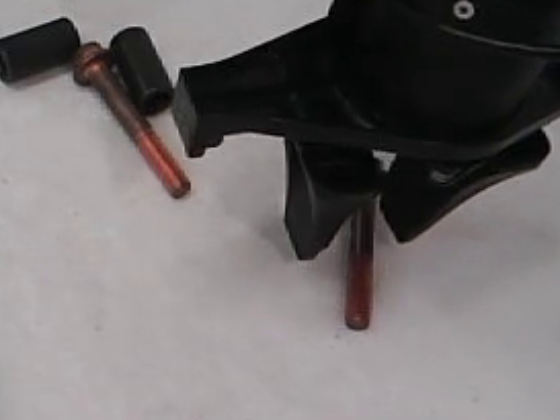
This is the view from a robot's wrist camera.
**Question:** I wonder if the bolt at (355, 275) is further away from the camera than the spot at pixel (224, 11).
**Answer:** No

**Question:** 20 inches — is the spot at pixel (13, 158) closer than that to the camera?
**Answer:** Yes

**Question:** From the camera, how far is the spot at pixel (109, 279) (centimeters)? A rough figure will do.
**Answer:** 37 centimeters

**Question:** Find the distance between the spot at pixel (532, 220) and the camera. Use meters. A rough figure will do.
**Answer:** 0.44 meters

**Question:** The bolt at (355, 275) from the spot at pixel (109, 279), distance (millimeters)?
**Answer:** 95 millimeters

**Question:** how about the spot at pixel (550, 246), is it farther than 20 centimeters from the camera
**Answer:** Yes

